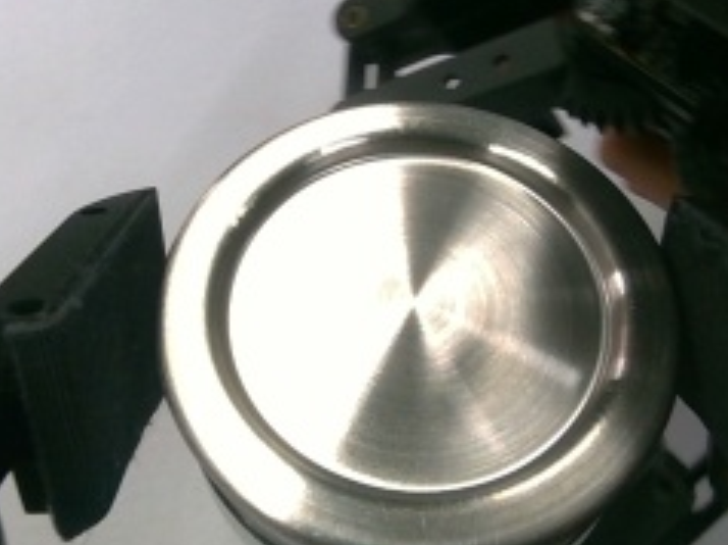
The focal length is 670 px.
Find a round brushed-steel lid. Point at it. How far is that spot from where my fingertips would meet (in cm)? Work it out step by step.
Where the fingertips would meet: pixel (399, 268), depth: about 10.8 cm
Round brushed-steel lid: pixel (420, 329), depth: about 8.5 cm
Forward = object depth - fingertip depth = 8.5 - 10.8 = -2.3 cm
Right of the fingertips: about 0.2 cm
Down from the fingertips: about 0.9 cm
Distance = sqrt(forward^2 + right^2 + down^2) = sqrt((-2.3)^2 + 0.2^2 + 0.9^2) = 2.5 cm
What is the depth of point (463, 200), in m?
0.092
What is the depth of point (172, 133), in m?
0.290
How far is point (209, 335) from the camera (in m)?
0.083
